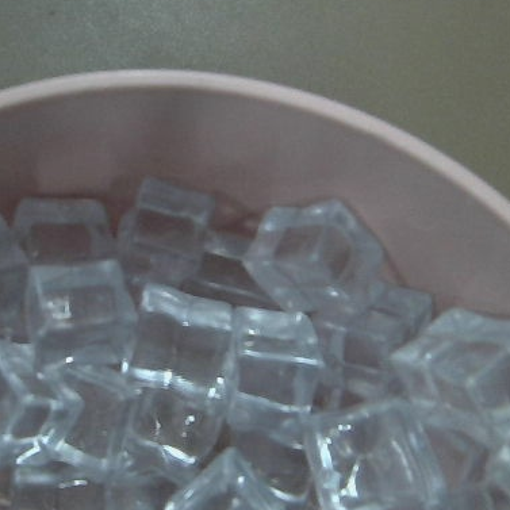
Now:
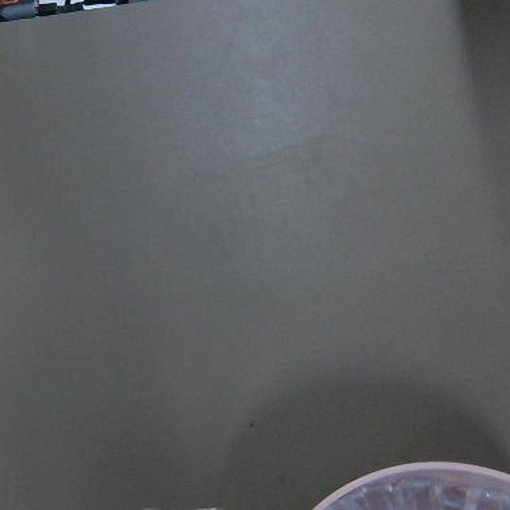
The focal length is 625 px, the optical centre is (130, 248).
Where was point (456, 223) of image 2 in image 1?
out of view
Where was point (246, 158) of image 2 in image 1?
out of view
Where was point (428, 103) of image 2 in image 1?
out of view
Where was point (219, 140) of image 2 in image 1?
out of view
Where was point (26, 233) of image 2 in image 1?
out of view
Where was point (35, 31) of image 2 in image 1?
out of view
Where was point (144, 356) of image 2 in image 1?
out of view
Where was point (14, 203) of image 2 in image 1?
out of view
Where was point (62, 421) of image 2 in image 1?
out of view
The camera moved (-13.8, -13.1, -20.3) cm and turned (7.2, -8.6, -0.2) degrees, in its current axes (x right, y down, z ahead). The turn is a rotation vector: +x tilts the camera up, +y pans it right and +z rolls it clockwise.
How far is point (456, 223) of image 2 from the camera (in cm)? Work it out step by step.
In image 1: out of view, so can't triangulate
Depth ≈ 44.6 cm
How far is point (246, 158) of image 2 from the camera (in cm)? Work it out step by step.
In image 1: out of view, so can't triangulate
Depth ≈ 47.8 cm
